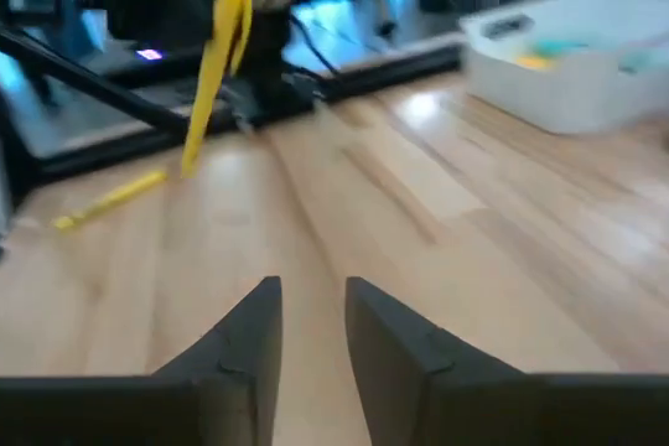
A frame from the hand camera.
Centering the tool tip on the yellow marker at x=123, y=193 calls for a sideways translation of 19.1 cm left.
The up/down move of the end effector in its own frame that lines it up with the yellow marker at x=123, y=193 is 7.4 cm down.
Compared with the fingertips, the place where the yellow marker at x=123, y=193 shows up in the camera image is higher.
